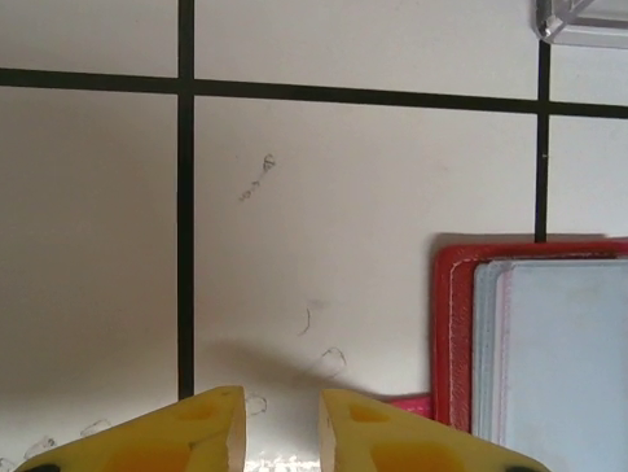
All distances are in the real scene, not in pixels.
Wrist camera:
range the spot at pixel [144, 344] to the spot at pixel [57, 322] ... 0.020 meters.
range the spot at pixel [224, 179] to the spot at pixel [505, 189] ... 0.078 meters.
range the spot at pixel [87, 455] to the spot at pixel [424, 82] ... 0.116 meters.
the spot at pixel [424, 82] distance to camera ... 0.138 meters.
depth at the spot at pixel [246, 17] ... 0.123 meters.
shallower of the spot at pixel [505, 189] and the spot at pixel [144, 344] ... The spot at pixel [144, 344].
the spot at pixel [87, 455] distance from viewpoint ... 0.065 meters.
